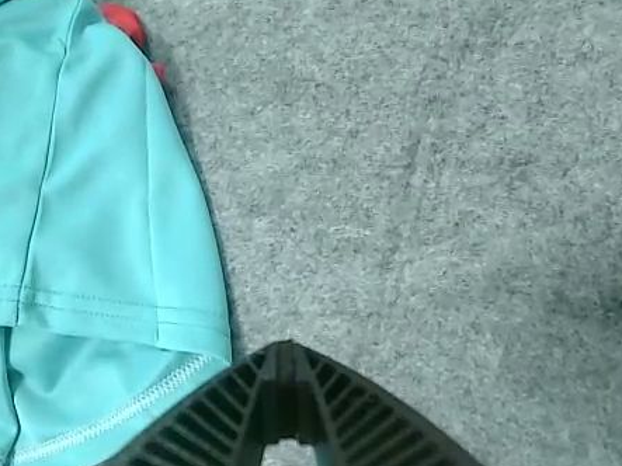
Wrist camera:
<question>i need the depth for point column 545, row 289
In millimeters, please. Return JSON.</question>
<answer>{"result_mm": 236}</answer>
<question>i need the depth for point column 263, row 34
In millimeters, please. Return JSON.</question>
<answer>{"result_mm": 301}</answer>
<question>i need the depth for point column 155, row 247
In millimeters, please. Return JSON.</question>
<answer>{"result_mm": 283}</answer>
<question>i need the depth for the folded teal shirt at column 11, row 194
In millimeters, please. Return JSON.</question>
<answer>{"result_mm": 284}</answer>
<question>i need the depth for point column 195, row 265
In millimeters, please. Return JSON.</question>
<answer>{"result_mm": 276}</answer>
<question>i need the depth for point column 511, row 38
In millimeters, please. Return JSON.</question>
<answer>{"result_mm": 263}</answer>
